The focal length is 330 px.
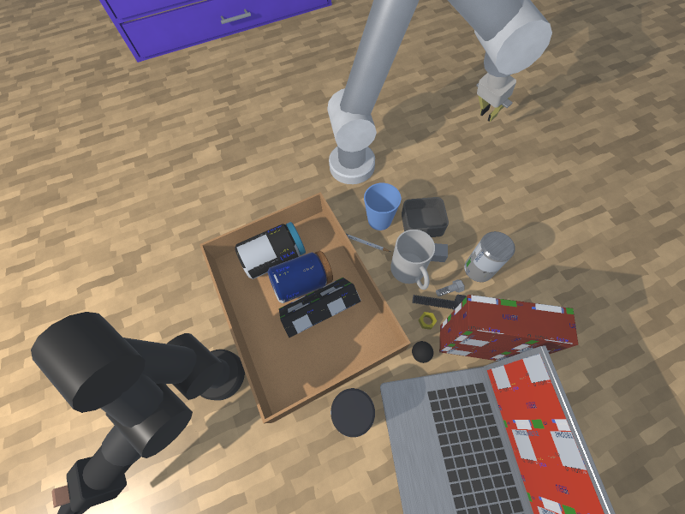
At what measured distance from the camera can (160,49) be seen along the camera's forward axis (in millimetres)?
1139

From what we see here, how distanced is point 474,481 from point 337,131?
0.725m

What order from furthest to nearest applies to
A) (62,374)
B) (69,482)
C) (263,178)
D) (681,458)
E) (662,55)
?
1. (662,55)
2. (263,178)
3. (681,458)
4. (69,482)
5. (62,374)

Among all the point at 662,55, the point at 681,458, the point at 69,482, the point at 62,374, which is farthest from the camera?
the point at 662,55

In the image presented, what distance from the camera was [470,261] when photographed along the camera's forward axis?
0.721 m

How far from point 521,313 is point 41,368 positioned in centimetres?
61.6

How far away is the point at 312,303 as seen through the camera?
2.104 feet

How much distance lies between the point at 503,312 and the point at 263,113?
88.2 centimetres

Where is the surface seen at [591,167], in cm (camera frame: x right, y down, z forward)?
(66.3, -23.8, 87.9)

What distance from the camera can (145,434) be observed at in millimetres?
409

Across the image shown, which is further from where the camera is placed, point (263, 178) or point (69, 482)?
point (263, 178)

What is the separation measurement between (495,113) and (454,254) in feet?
1.155

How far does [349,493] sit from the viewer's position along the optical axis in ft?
1.927

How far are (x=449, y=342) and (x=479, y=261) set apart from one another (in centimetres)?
18.6

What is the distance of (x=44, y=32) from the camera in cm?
125.8

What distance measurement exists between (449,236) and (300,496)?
62.3 cm

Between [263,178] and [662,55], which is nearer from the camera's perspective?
[263,178]

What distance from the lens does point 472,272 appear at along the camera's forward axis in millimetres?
730

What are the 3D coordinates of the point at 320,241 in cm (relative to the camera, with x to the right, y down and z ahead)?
(-5.4, -3.9, 81.0)

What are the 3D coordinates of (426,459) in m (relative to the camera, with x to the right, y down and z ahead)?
(0.152, 0.365, 0.595)

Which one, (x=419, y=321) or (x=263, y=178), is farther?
(x=263, y=178)

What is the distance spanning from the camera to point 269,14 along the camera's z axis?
119.0 cm

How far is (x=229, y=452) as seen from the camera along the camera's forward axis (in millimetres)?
622
